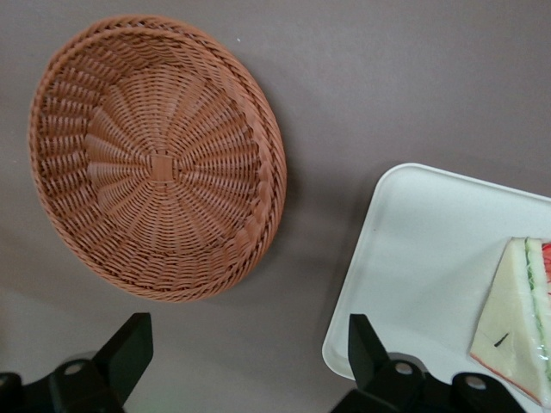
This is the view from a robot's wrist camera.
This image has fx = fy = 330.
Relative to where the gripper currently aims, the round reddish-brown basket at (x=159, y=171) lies 12 cm left and 6 cm up.
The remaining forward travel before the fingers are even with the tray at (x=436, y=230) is 18 cm.
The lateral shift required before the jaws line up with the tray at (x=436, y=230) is 18 cm right.
